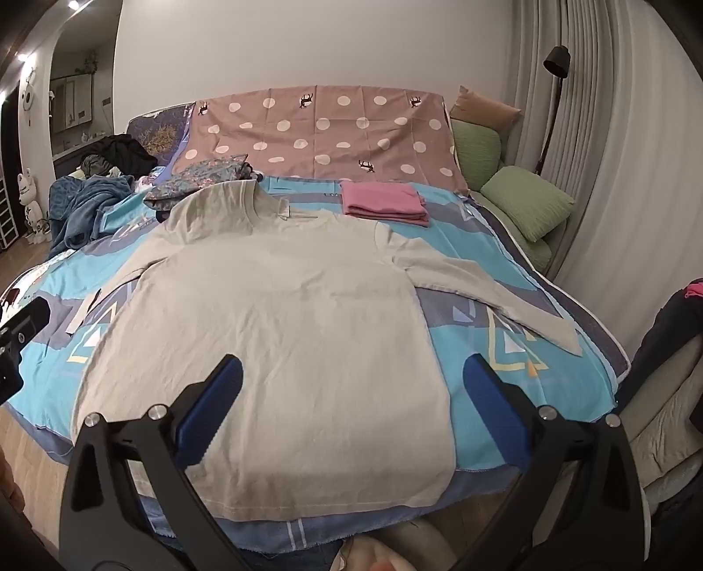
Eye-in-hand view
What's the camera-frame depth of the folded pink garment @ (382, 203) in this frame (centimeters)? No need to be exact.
around 60 cm

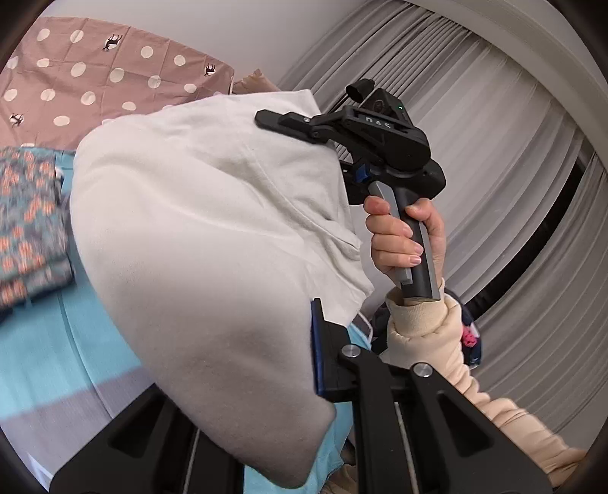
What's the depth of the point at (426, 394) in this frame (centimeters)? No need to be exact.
around 6 cm

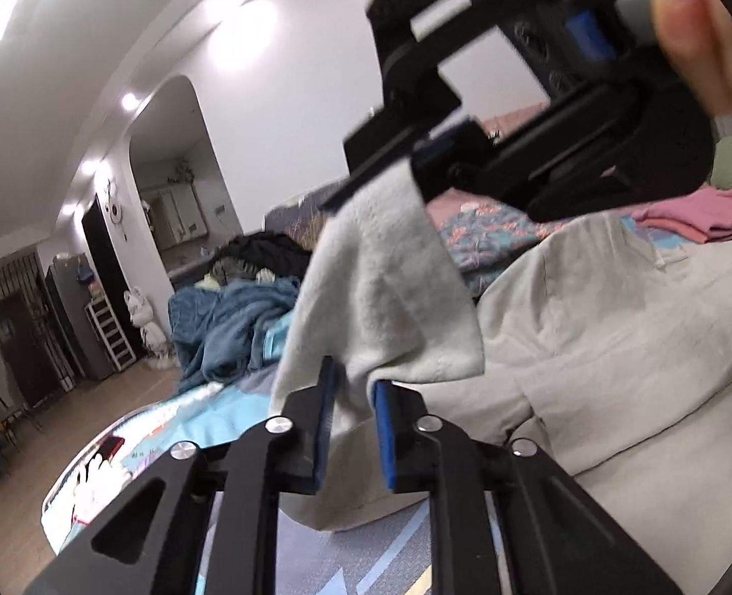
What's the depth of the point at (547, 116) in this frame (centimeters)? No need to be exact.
around 7 cm

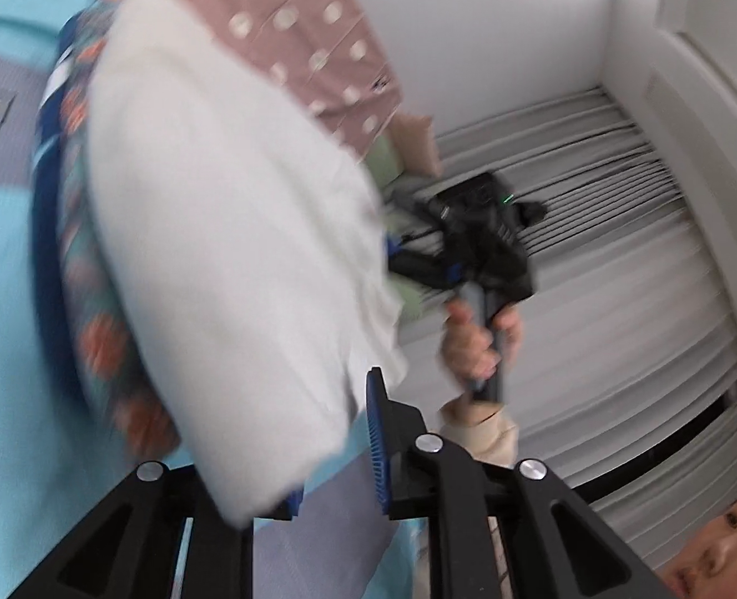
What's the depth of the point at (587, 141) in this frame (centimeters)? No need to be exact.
around 145 cm

